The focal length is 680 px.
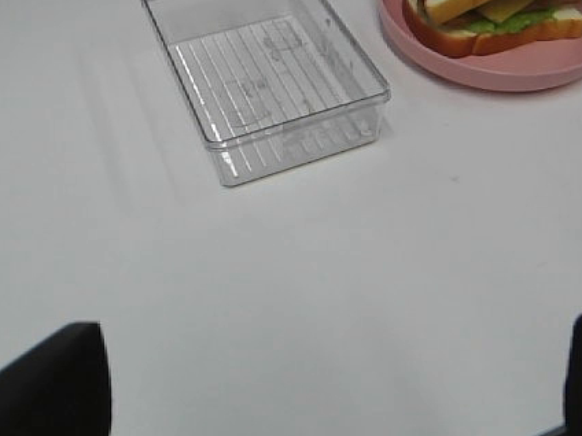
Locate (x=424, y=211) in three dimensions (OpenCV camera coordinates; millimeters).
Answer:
(90, -4, 453)

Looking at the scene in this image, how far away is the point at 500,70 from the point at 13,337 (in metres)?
0.398

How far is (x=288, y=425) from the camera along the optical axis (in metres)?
0.367

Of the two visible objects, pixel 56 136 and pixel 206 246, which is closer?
pixel 206 246

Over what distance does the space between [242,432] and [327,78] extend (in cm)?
29.1

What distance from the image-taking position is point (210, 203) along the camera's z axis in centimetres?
46.6

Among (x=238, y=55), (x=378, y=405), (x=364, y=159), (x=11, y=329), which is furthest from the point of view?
(x=238, y=55)

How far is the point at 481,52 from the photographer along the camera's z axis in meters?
0.542

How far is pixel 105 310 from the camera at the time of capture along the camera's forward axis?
41.8 cm

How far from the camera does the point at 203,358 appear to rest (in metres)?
0.394

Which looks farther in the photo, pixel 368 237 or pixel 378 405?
pixel 368 237

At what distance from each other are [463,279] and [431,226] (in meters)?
0.044

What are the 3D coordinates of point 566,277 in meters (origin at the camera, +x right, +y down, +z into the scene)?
(0.171, 0.037, 0.414)

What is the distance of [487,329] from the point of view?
0.395 m

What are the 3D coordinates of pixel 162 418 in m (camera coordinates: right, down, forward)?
(-0.068, 0.107, 0.374)

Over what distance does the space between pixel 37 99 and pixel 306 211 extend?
23.9 centimetres

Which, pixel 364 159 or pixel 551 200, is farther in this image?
pixel 364 159

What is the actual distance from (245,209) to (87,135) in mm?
141

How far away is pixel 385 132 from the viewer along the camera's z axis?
501 millimetres

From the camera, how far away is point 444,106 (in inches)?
20.33

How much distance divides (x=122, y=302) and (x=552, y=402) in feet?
0.832

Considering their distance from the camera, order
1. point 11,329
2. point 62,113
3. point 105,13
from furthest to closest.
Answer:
1. point 105,13
2. point 62,113
3. point 11,329

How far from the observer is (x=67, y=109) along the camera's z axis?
53.1cm
